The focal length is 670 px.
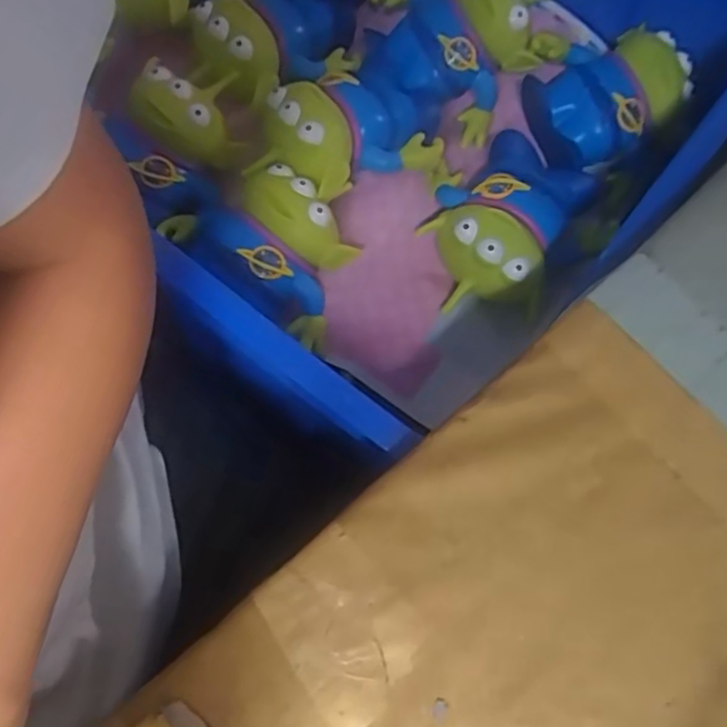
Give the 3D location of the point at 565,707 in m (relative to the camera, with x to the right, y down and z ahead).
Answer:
(0.088, 0.149, 0.289)

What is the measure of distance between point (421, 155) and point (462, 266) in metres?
0.100

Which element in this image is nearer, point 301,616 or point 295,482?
point 301,616

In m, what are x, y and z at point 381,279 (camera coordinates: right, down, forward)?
(0.014, -0.067, 0.536)

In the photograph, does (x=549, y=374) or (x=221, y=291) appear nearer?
(x=549, y=374)

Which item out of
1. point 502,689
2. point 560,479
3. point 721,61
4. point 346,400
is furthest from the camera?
point 721,61

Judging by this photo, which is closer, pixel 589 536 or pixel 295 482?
pixel 589 536

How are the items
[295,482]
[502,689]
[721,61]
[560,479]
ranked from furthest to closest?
[721,61] → [295,482] → [560,479] → [502,689]

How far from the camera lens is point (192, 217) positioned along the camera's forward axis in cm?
52.7

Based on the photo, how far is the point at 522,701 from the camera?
28.8 centimetres

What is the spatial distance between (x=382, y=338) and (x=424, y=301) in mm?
48

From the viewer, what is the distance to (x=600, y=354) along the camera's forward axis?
0.344 metres

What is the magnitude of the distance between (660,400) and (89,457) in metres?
0.271

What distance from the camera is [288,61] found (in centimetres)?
59.9

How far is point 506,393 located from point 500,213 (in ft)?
0.709

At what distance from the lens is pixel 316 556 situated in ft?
0.999

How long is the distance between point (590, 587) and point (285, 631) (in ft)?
0.462

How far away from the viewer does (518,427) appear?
32.8 cm

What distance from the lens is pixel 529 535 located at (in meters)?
0.313

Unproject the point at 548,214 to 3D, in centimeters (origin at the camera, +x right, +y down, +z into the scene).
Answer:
(14.8, -12.0, 53.3)

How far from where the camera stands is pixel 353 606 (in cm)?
29.9

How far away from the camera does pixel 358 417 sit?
354 millimetres

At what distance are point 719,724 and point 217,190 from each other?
18.32 inches
